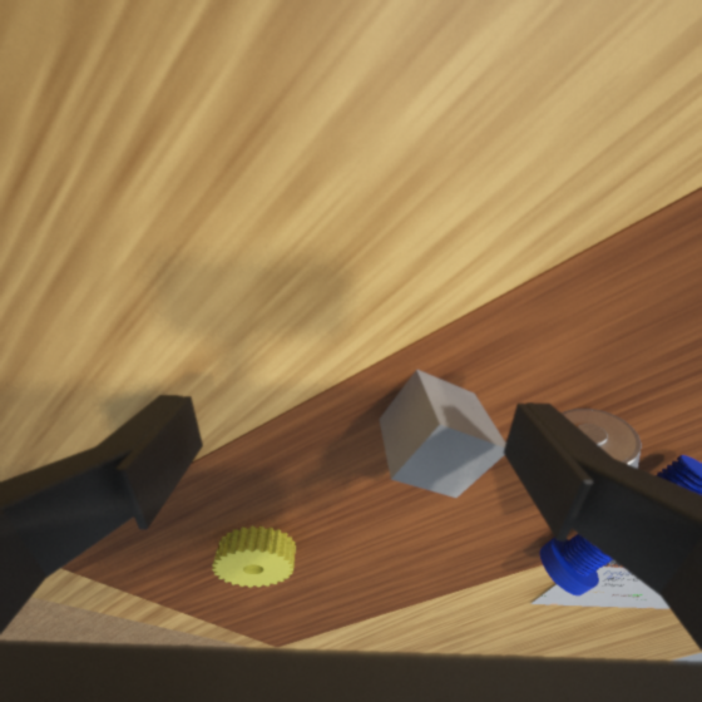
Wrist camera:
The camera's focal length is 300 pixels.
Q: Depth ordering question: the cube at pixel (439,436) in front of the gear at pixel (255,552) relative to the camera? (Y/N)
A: Y
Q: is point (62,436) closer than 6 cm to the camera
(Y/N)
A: N
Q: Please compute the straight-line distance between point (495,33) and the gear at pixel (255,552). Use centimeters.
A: 24.3 cm
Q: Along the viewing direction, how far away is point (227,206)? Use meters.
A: 0.095 m
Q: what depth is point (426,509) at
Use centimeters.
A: 19.0 cm
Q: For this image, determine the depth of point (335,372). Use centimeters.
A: 13.2 cm
